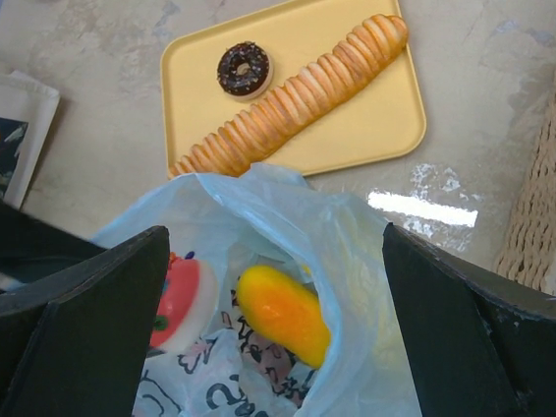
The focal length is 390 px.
**Of the bag at (262, 215) and the yellow tray at (378, 126), which is farther away from the fingertips on the gripper?**
The yellow tray.

**Relative to the gripper's fingertips, which is farther away, the orange-yellow fruit at (280, 308) or the chocolate-glazed doughnut?**
The chocolate-glazed doughnut.

